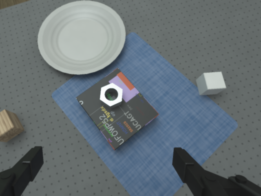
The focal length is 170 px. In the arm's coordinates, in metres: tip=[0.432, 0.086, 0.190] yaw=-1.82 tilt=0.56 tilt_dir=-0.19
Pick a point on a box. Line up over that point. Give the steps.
Box: at (120, 115)
Going straight down, the gripper lands at: (111, 155)
Gap right in the image ≈ 0.016 m
Gap up in the image ≈ 0.070 m
Image right, in the arm's axes = (cos(yaw), sin(yaw)) = (cos(-1.82), sin(-1.82)) = (-0.247, -0.969)
Image up, in the arm's axes = (-sin(yaw), cos(yaw)) = (0.969, -0.247)
Move = gap right × image right + gap up × image up = 0.016 × (-0.247, -0.969) + 0.070 × (0.969, -0.247) = (0.064, -0.033) m
Target = tip + move = (0.432, 0.086) + (0.064, -0.033) = (0.496, 0.053) m
Length of the move = √(0.064² + (-0.033)²) = 0.072 m
Lined up already (within 0.02 m)? 0.072 ≥ 0.02, so no
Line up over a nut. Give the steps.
Nut: at (109, 89)
Going straight down, the gripper lands at: (111, 155)
Gap right in the image ≈ -0.004 m
Gap up in the image ≈ 0.117 m
Image right, in the arm's axes = (cos(yaw), sin(yaw)) = (cos(-1.82), sin(-1.82)) = (-0.247, -0.969)
Image up, in the arm's axes = (-sin(yaw), cos(yaw)) = (0.969, -0.247)
Move = gap right × image right + gap up × image up = -0.004 × (-0.247, -0.969) + 0.117 × (0.969, -0.247) = (0.114, -0.025) m
Target = tip + move = (0.432, 0.086) + (0.114, -0.025) = (0.546, 0.061) m
Length of the move = √(0.114² + (-0.025)²) = 0.117 m
Lined up already (within 0.02 m)? 0.117 ≥ 0.02, so no
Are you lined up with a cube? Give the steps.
Cube: at (4, 126)
Going straight down, the gripper lands at: (111, 155)
Gap right in the image ≈ -0.193 m
Gap up in the image ≈ 0.049 m
Image right, in the arm's axes = (cos(yaw), sin(yaw)) = (cos(-1.82), sin(-1.82)) = (-0.247, -0.969)
Image up, in the arm's axes = (-sin(yaw), cos(yaw)) = (0.969, -0.247)
Move = gap right × image right + gap up × image up = -0.193 × (-0.247, -0.969) + 0.049 × (0.969, -0.247) = (0.095, 0.175) m
Target = tip + move = (0.432, 0.086) + (0.095, 0.175) = (0.527, 0.261) m
Length of the move = √(0.095² + 0.175²) = 0.199 m
Lined up (within 0.02 m)? 0.199 ≥ 0.02, so no
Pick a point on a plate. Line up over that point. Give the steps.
Plate: at (81, 37)
Going straight down, the gripper lands at: (111, 155)
Gap right in the image ≈ -0.071 m
Gap up in the image ≈ 0.266 m
Image right, in the arm's axes = (cos(yaw), sin(yaw)) = (cos(-1.82), sin(-1.82)) = (-0.247, -0.969)
Image up, in the arm's axes = (-sin(yaw), cos(yaw)) = (0.969, -0.247)
Move = gap right × image right + gap up × image up = -0.071 × (-0.247, -0.969) + 0.266 × (0.969, -0.247) = (0.275, 0.003) m
Target = tip + move = (0.432, 0.086) + (0.275, 0.003) = (0.707, 0.089) m
Length of the move = √(0.275² + 0.003²) = 0.275 m
Lined up already (within 0.02 m)? 0.275 ≥ 0.02, so no
